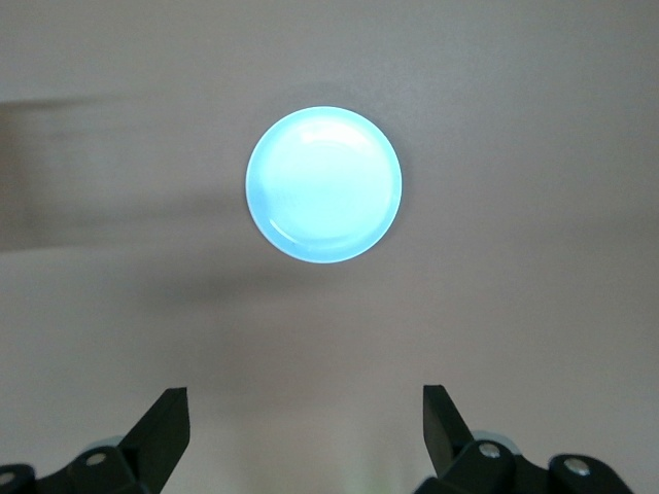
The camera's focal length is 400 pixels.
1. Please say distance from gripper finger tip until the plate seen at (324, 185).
35.2 cm
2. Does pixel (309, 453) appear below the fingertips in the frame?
yes
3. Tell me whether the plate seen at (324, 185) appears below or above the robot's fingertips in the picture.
above
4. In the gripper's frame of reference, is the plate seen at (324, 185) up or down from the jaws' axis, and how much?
9.8 cm up
